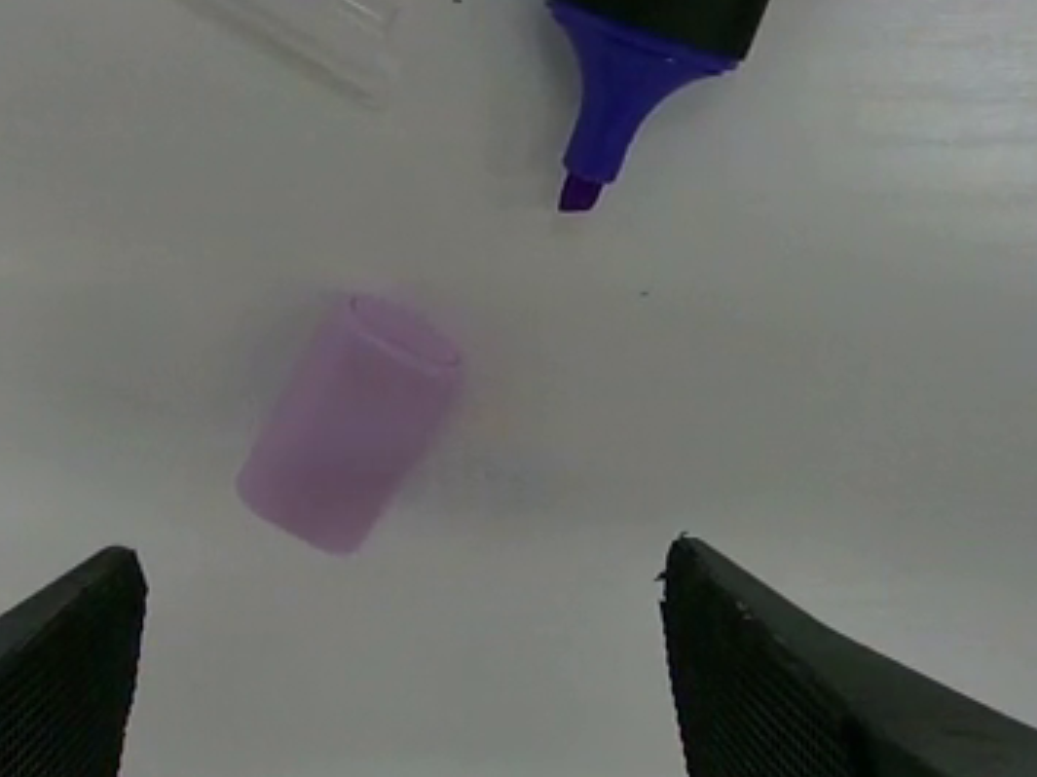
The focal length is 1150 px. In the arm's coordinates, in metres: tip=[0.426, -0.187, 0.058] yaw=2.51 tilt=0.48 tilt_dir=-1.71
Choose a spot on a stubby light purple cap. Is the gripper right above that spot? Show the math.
Stubby light purple cap: pixel (375, 387)
Spot straight below the gripper: (462, 423)
Gap right in the image ≈ -0.010 m
Gap up in the image ≈ 0.012 m
Image right, in the arm's axes = (cos(yaw), sin(yaw)) = (cos(2.51), sin(2.51)) = (-0.807, 0.590)
Image up, in the arm's axes = (-sin(yaw), cos(yaw)) = (-0.590, -0.807)
Move = gap right * image right + gap up * image up = -0.010 * (-0.807, 0.590) + 0.012 * (-0.590, -0.807) = (0.001, -0.016) m
Goal = tip + move = (0.426, -0.187) + (0.001, -0.016) = (0.427, -0.203) m
Distance to move = sqrt(0.001^2 + (-0.016)^2) = 0.016 m
Lined up (within 0.02 m)? 0.016 < 0.02, so yes
